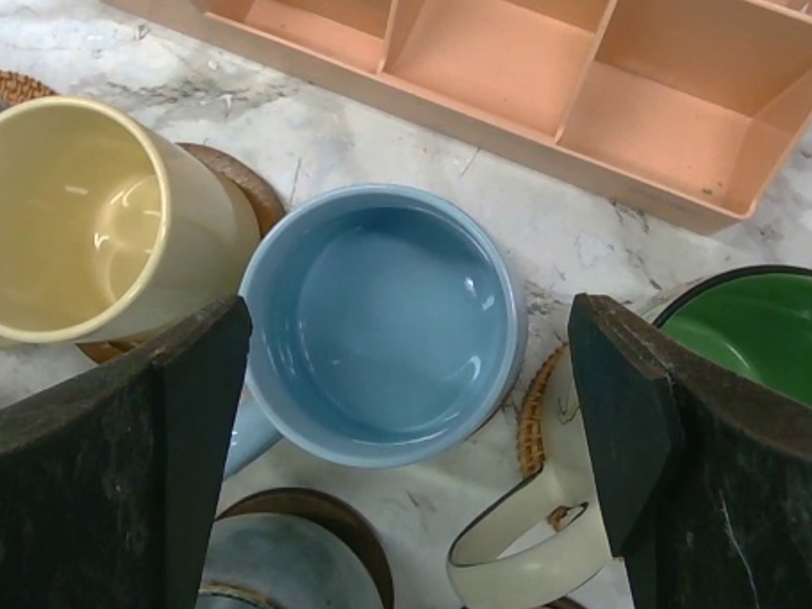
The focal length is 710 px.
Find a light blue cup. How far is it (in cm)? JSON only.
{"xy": [388, 306], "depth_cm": 30.5}
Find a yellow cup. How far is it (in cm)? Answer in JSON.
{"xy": [77, 227], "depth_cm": 29.4}
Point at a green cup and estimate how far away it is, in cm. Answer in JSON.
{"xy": [800, 333], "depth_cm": 23.7}
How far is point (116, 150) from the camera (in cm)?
26.6
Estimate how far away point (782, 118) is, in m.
0.284
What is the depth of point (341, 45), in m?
0.331
